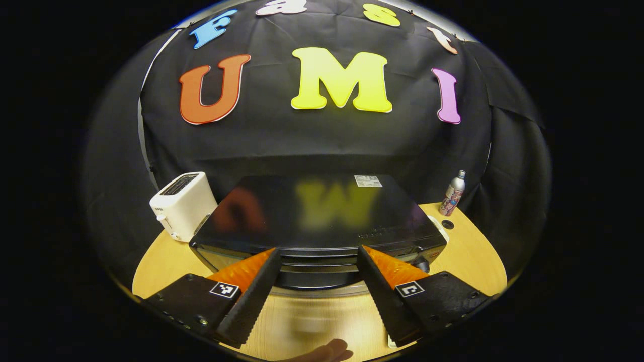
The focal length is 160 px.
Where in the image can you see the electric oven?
[316, 211]

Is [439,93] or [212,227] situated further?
[439,93]

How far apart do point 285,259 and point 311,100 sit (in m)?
0.471

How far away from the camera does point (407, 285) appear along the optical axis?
0.063m

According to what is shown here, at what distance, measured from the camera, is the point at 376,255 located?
119 millimetres

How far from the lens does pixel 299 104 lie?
43.1 centimetres

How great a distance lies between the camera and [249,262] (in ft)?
0.360

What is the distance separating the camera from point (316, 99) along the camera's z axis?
429mm

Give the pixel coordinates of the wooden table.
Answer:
[473,252]

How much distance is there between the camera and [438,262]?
26.6 cm

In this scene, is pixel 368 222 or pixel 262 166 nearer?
pixel 368 222

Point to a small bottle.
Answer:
[453,192]

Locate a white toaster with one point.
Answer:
(182,203)

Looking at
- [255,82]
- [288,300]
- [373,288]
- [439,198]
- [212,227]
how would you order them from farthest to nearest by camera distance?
1. [439,198]
2. [255,82]
3. [288,300]
4. [212,227]
5. [373,288]

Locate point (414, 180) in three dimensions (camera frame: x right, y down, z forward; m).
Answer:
(0.378, -0.016, 0.567)

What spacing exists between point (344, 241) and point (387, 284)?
8.1 centimetres

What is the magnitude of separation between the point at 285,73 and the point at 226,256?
0.547 m

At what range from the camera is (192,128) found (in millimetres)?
410

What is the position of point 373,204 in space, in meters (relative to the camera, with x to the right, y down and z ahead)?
(0.073, 0.032, 0.212)

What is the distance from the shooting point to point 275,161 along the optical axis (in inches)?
19.33

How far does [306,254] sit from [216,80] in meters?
0.635
